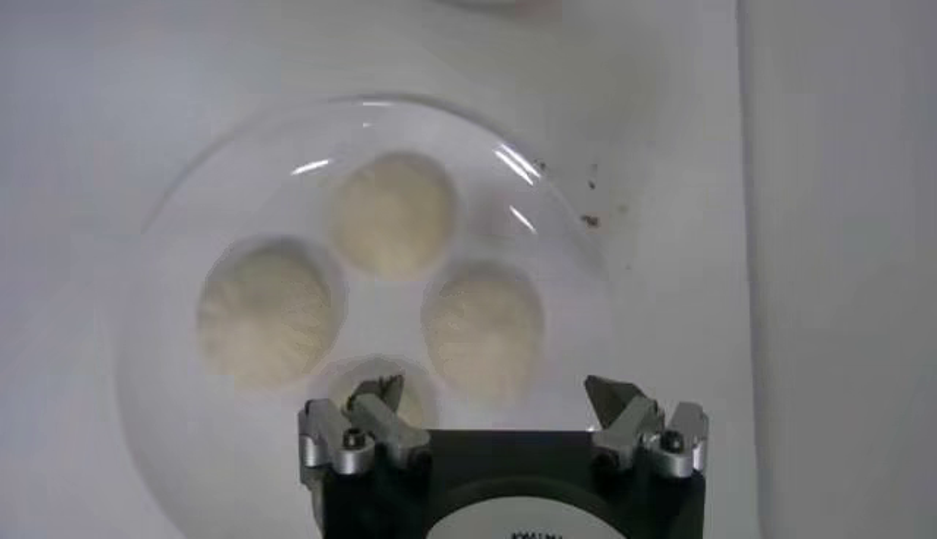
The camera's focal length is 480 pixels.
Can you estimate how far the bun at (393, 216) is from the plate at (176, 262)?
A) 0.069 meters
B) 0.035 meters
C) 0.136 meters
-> C) 0.136 meters
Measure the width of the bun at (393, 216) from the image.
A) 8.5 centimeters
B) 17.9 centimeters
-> A) 8.5 centimeters
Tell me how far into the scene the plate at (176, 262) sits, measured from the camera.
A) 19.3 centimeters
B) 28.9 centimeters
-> B) 28.9 centimeters
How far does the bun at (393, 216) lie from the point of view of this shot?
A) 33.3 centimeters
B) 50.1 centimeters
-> A) 33.3 centimeters
